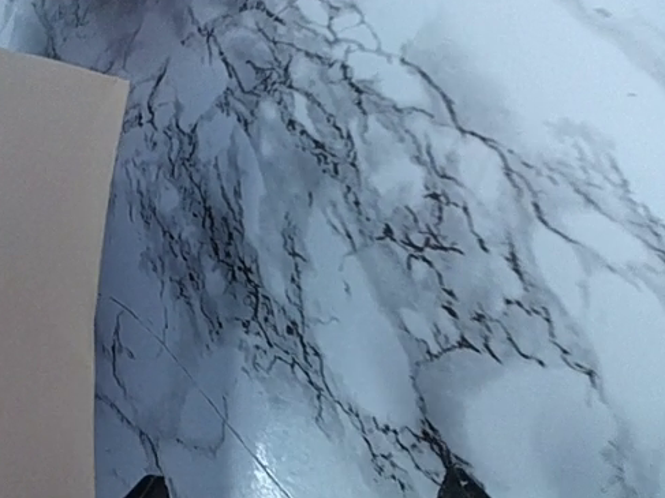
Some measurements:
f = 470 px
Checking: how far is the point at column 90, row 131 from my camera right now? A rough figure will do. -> Its depth is about 13 centimeters.
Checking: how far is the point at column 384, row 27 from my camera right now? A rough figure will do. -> Its depth is about 16 centimeters.
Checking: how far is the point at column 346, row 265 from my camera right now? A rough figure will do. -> Its depth is about 15 centimeters.
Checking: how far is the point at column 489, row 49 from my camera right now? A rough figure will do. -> Its depth is about 15 centimeters.
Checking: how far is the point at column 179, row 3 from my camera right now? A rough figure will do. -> Its depth is about 20 centimeters.
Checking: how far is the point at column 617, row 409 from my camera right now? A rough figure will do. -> Its depth is about 11 centimeters.
